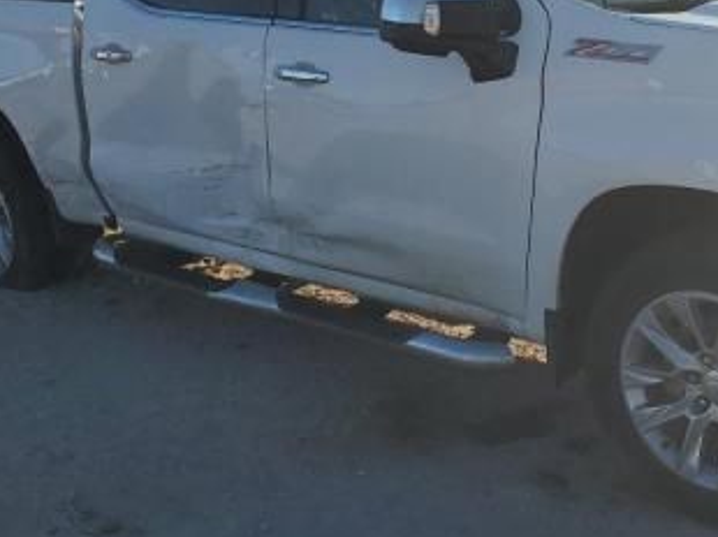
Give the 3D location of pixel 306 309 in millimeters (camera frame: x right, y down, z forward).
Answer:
(-180, 141, 4493)

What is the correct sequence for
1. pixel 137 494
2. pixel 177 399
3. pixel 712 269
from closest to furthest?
1. pixel 712 269
2. pixel 137 494
3. pixel 177 399

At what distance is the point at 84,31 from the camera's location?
17.2 ft

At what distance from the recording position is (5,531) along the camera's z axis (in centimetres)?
389

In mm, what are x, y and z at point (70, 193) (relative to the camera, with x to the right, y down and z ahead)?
(-1247, -334, 5616)

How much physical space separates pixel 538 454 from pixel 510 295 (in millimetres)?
635

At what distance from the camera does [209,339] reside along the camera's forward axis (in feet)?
18.0

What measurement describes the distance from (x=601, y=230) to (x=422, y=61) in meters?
0.80

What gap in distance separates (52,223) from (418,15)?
9.83 ft

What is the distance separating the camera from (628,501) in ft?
12.6

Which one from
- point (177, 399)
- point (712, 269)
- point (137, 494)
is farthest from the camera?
point (177, 399)

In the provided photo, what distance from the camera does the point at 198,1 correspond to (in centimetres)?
486

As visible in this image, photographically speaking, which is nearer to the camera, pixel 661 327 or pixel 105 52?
pixel 661 327

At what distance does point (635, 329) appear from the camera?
3605mm

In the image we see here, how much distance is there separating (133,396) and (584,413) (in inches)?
66.7

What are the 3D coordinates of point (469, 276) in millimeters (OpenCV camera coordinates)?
(353, 26, 4006)

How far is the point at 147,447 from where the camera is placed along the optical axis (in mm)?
4405

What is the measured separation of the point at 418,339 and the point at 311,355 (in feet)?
4.01

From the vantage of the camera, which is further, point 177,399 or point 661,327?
point 177,399

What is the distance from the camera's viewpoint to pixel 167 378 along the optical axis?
5.05 meters

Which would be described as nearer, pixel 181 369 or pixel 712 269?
pixel 712 269

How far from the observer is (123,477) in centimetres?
419

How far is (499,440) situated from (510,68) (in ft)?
4.44
